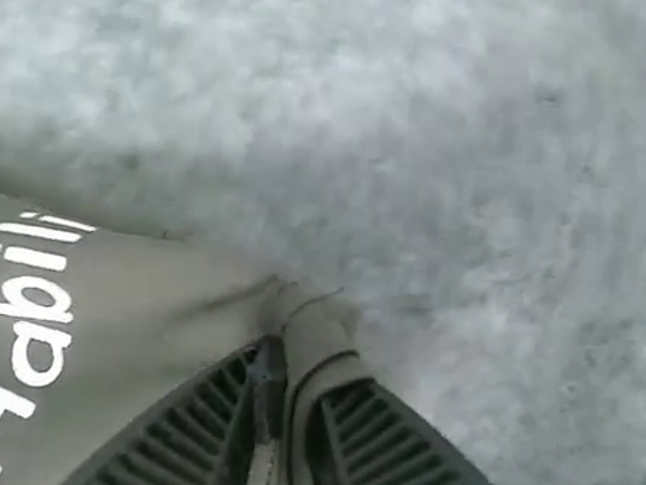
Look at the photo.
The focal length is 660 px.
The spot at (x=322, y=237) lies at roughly 18.8 cm from the camera.
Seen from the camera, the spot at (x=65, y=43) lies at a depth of 17.8 cm.
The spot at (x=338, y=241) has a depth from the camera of 18.9 cm.
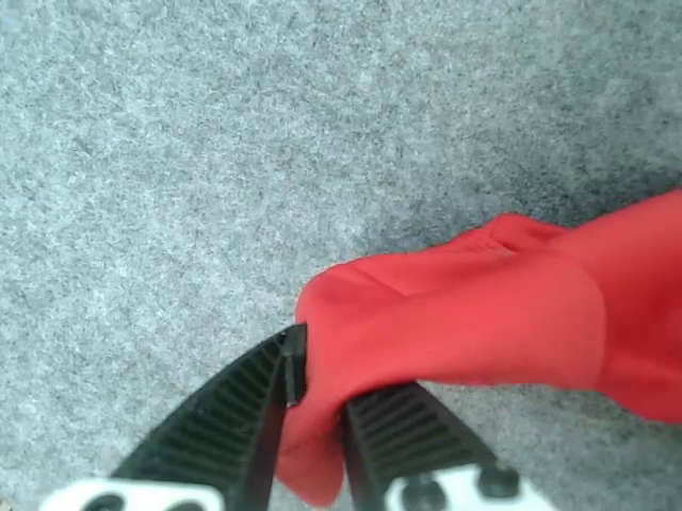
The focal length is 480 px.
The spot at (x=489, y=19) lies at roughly 17.6 cm from the camera.
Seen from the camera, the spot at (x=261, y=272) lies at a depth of 19.8 cm.
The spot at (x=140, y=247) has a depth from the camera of 20.0 cm.
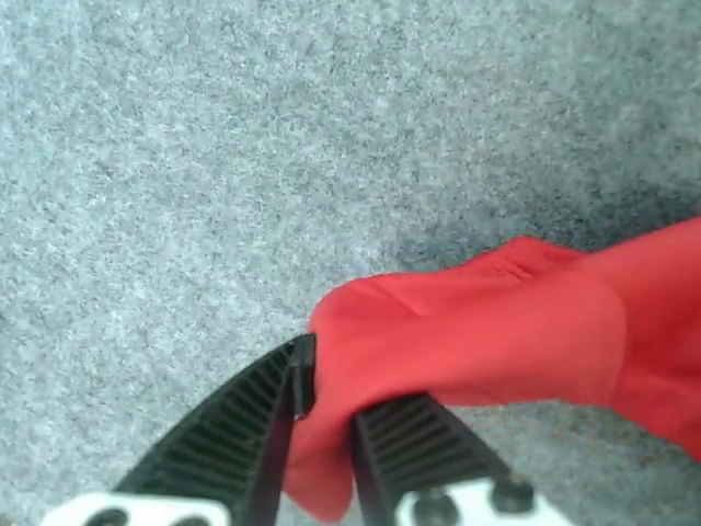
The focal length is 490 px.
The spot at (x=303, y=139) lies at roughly 19.6 cm from the camera.
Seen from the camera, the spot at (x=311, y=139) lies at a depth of 19.6 cm.
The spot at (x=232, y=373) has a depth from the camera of 21.1 cm.
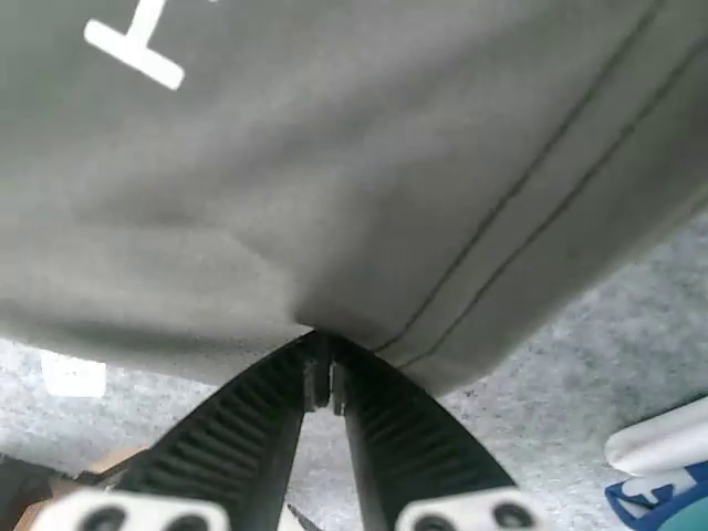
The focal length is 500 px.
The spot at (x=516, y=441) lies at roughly 17.5 cm from the camera.
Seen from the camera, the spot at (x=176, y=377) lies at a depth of 18.2 cm.
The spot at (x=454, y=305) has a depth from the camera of 12.8 cm.
